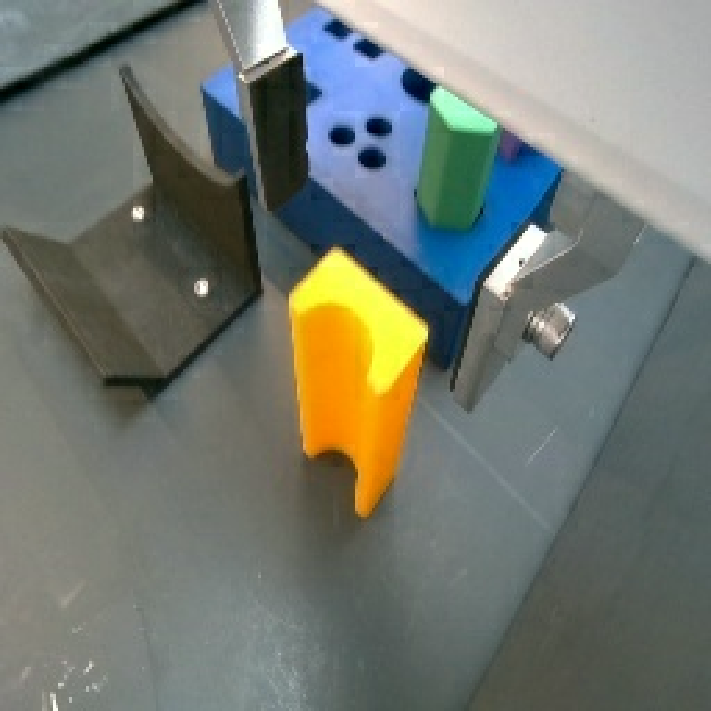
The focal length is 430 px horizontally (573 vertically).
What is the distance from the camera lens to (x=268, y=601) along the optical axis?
0.698 ft

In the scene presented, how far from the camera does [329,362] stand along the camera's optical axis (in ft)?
0.616

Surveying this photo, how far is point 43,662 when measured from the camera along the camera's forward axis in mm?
199

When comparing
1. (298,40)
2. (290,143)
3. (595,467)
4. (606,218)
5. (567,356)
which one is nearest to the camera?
(606,218)

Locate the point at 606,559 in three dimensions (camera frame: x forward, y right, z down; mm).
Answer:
(198, 120, 71)

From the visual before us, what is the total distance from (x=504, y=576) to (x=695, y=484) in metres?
0.093

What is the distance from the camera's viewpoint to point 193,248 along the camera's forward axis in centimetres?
30.2

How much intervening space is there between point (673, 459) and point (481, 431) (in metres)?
0.093

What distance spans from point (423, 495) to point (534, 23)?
0.646 feet

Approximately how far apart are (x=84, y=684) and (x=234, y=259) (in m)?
0.190

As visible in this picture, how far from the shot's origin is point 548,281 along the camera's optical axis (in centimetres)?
9.7

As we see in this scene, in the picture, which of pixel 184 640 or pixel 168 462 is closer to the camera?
pixel 184 640

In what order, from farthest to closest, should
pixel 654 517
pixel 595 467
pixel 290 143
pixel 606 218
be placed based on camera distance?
pixel 595 467 > pixel 654 517 > pixel 290 143 > pixel 606 218

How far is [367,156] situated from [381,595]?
203 millimetres

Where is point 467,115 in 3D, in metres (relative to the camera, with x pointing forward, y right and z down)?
(0.219, 0.061, -0.092)

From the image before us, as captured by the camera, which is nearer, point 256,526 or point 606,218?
point 606,218

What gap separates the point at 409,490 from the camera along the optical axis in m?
0.239

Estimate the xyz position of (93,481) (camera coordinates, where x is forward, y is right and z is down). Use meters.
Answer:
(0.236, -0.139, 0.052)

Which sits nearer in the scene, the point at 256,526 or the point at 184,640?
the point at 184,640

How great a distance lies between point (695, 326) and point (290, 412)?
0.252 m

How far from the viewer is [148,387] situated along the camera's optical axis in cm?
26.2

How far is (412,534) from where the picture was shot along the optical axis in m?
0.229

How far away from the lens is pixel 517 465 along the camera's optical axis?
0.811 feet
